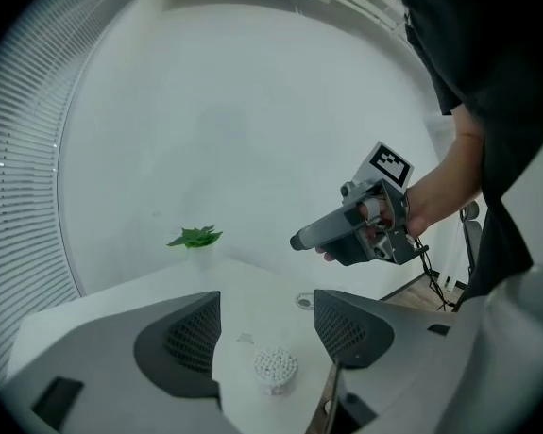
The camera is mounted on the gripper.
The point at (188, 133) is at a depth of 57 cm.
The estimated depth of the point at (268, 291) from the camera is 38 cm.
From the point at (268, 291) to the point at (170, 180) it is 64 cm.
